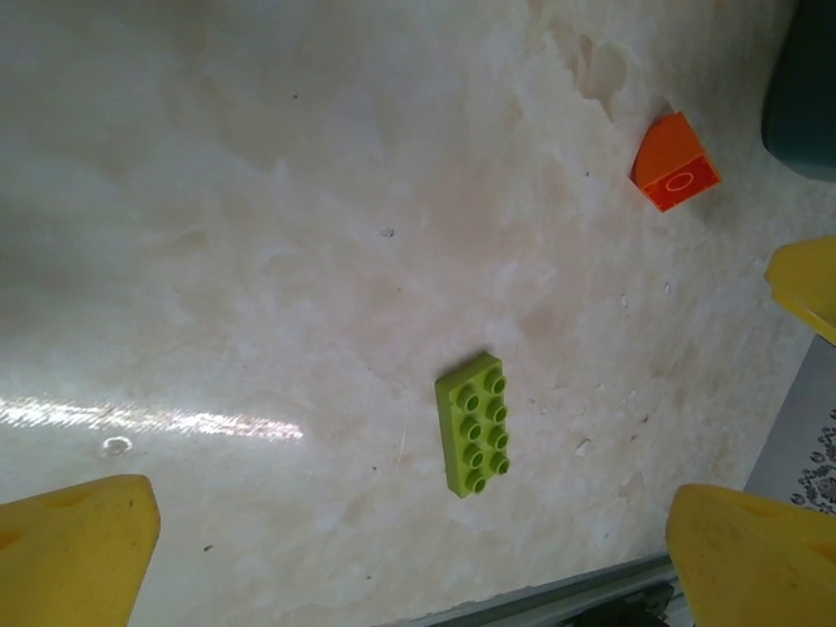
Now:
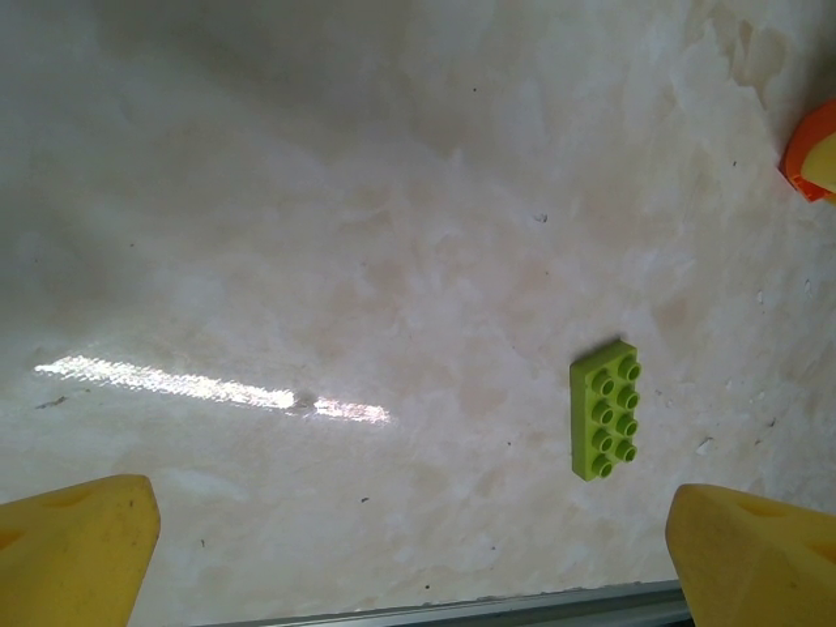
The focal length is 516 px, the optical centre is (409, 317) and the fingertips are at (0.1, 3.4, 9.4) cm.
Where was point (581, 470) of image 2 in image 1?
[456, 487]
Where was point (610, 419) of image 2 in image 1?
[479, 434]
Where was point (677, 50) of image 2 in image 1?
[519, 60]
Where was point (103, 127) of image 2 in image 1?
out of view
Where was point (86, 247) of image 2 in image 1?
out of view
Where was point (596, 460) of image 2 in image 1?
[469, 476]
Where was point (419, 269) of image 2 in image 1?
[248, 292]
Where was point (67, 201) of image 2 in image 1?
out of view
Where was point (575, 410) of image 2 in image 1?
[444, 427]
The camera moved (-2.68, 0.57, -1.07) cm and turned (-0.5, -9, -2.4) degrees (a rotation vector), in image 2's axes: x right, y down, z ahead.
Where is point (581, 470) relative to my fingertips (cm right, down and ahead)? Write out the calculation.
Match in image 1: (456, 487)
Lens distortion: small
With the camera's turn undone = (456, 487) rotated by (0.5, 9, 2.4) degrees = (532, 490)
Shift in x = 532 − 581 = -49 px
Pixels from centre = 532 − 409 = 123 px
Depth = (focal length × move right − pixels from centre × move ahead) ÷ shift = (516 × (-2.68) − 123 × (-1.07)) ÷ (-49) = (-1382.88 − (-131.61)) ÷ (-49) = -1251.27 ÷ (-49) = 25.5 cm
Right of the camera = (x − centre x) × depth ÷ focal length = (581 − 409) × 25.5 ÷ 516 = 8.5 cm
Down from the camera = (y − centre y) × depth ÷ focal length = (470 − 317) × 25.5 ÷ 516 = 7.6 cm
From the fingertips = (right, down, depth) − fingertips = (8.5, 7.6, 25.5) − (0.1, 3.4, 9.4) = (8.4, 4.2, 16.1) cm
Between the fingers? no
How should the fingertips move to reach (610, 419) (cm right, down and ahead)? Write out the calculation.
Match in image 1: (479, 434)
Lens distortion: small
With the camera's turn undone = (479, 434) rotated by (0.5, 9, 2.4) degrees = (559, 438)
Shift in x = 559 − 610 = -51 px
Pixels from centre = 559 − 409 = 150 px
Depth = (focal length × move right − pixels from centre × move ahead) ÷ shift = (516 × (-2.68) − 150 × (-1.07)) ÷ (-51) = (-1382.88 − (-160.5)) ÷ (-51) = -1222.38 ÷ (-51) = 24.0 cm
Right of the camera = (x − centre x) × depth ÷ focal length = (610 − 409) × 24.0 ÷ 516 = 9.3 cm
Down from the camera = (y − centre y) × depth ÷ focal length = (419 − 317) × 24.0 ÷ 516 = 4.7 cm
From the fingertips = (right, down, depth) − fingertips = (9.3, 4.7, 24.0) − (0.1, 3.4, 9.4) = (9.2, 1.3, 14.6) cm
Between the fingers? no
